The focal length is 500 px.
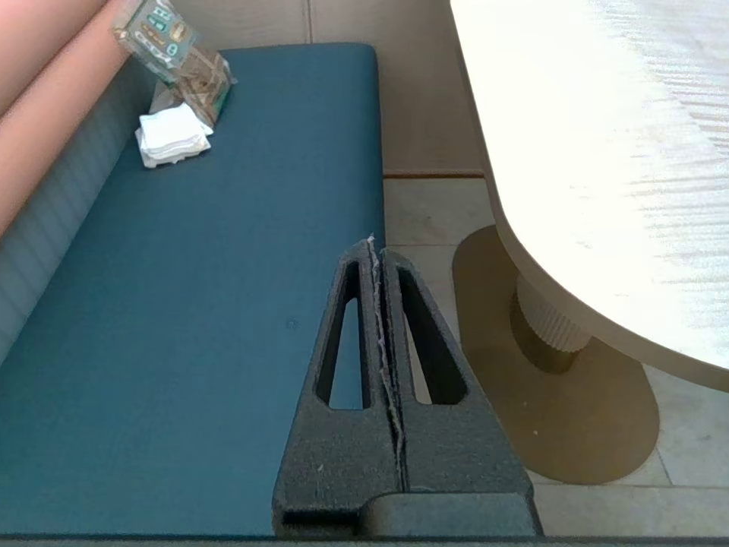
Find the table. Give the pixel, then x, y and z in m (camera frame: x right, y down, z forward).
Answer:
(636, 189), at (0.210, -0.065, 0.399)

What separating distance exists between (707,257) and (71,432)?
2.305 feet

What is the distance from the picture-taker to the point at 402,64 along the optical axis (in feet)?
4.93

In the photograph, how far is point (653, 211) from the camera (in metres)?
0.38

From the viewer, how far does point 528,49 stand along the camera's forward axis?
1.894ft

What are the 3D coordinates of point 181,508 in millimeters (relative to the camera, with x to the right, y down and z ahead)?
(-210, 269, 544)

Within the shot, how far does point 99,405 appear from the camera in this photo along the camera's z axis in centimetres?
63.5

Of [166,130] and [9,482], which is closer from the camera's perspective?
[9,482]

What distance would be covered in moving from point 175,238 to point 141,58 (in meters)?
0.41

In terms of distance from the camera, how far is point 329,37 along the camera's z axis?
1.44 m

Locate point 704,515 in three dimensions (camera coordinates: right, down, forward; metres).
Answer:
(0.649, 0.465, 0.984)

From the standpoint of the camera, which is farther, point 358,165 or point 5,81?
point 358,165

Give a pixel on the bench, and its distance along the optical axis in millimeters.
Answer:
(182, 320), 729 millimeters

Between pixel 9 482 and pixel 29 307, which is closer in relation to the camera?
pixel 9 482

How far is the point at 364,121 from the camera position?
1.11 m

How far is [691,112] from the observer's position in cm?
47.7

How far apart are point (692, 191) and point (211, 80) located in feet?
3.22

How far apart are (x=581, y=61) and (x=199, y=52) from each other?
84.0 centimetres

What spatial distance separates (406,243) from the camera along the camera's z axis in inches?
60.74
